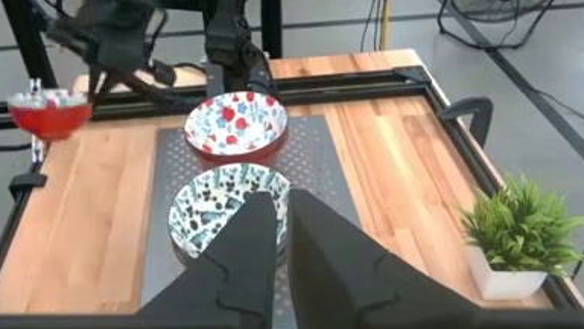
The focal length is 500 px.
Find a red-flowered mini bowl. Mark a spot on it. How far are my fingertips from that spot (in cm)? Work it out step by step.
Where the fingertips would meet: pixel (283, 210), depth ≈ 10.9 cm
Red-flowered mini bowl: pixel (236, 122), depth ≈ 59.1 cm
Forward = object depth − fingertip depth = 59.1 − 10.9 = 48.2 cm
Right of the fingertips ≈ -0.9 cm
Down from the fingertips ≈ -2.3 cm
Distance = √(forward² + right² + down²) = √(48.2² + (-0.9)² + (-2.3)²) = 48.3 cm
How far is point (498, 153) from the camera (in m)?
2.067
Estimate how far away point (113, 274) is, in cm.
68.0
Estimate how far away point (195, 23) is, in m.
3.184
